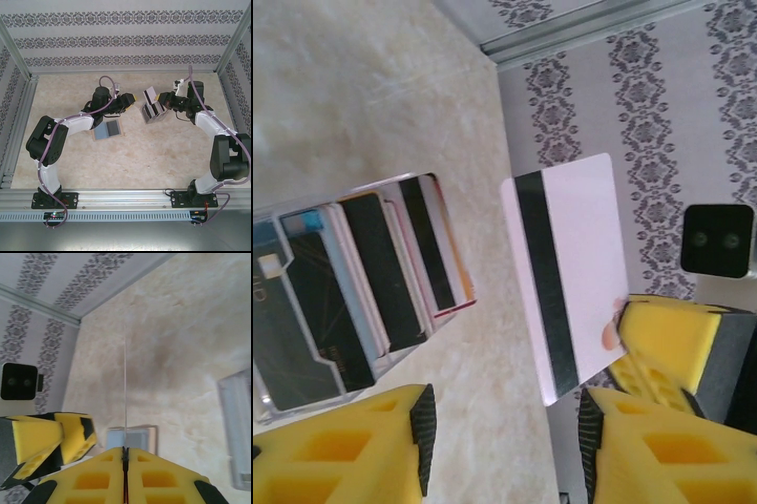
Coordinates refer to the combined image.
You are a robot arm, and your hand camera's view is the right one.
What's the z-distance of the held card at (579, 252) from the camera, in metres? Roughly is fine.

0.16 m.

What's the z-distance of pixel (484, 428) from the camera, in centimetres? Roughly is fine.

44 cm.

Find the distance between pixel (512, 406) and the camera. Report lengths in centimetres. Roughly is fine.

52 cm.

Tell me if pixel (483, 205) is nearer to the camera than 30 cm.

No.

